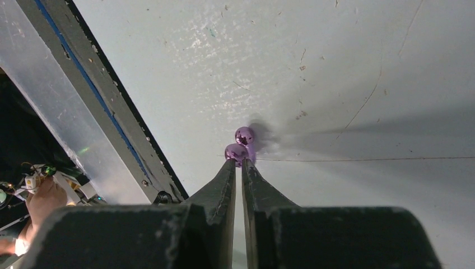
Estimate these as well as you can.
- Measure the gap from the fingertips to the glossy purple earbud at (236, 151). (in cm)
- About 0.8 centimeters
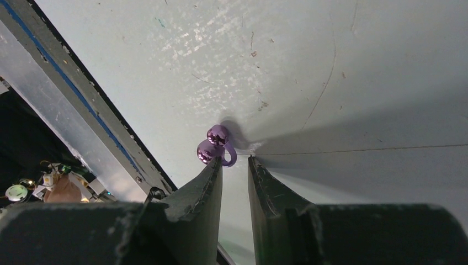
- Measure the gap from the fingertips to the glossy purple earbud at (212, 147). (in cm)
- About 1.7 centimeters
